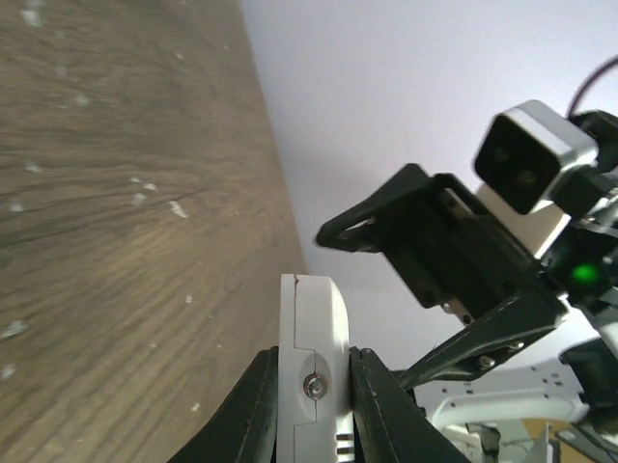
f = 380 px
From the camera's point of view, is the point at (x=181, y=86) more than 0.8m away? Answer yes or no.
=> No.
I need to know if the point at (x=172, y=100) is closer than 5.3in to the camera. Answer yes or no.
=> No.
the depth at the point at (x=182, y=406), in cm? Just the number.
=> 25.4
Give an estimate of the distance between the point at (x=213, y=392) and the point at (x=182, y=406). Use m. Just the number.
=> 0.045
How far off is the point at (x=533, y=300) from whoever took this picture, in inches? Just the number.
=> 7.3
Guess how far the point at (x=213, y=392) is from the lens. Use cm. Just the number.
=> 29.7
